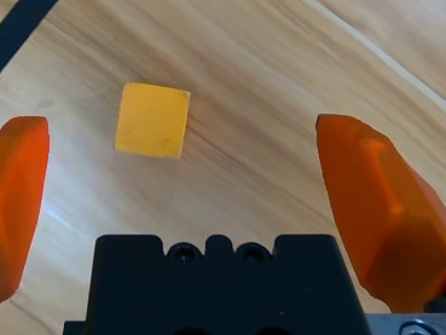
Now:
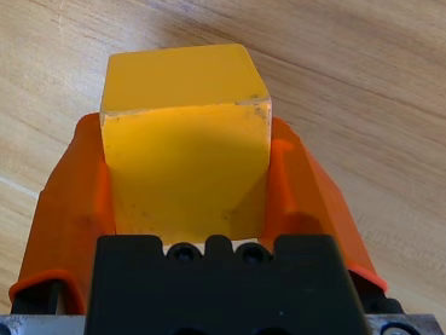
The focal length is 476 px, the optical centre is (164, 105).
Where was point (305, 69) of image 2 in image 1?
[236, 162]
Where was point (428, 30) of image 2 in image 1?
[302, 155]
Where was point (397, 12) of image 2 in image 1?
[288, 141]
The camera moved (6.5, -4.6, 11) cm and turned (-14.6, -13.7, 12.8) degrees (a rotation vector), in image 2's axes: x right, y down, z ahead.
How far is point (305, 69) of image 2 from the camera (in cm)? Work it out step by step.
In image 1: (236, 162)
Lens distortion: small
Without the rotation = (236, 162) rotated by (14.6, 13.7, -12.8) degrees = (358, 8)
Parallax in y = 8 - 69 = -61 px
Pixels from centre = 8 - 105 = -97 px
Depth = (focal length * move down - pixels from centre * move ahead) / parallax = (476 * (-4.6) - (-97) * 11) / (-61) = (-2189.6 - (-1067)) / (-61) = -1122.6 / (-61) = 18.4 cm
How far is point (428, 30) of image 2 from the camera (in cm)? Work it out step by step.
In image 1: (302, 155)
Lens distortion: small
Without the rotation = (302, 155) rotated by (14.6, 13.7, -12.8) degrees = (435, -18)
Parallax in y = -18 - 30 = -48 px
Pixels from centre = -18 - 105 = -123 px
Depth = (focal length * move down - pixels from centre * move ahead) / parallax = (476 * (-4.6) - (-123) * 11) / (-48) = (-2189.6 - (-1353)) / (-48) = -836.6 / (-48) = 17.4 cm
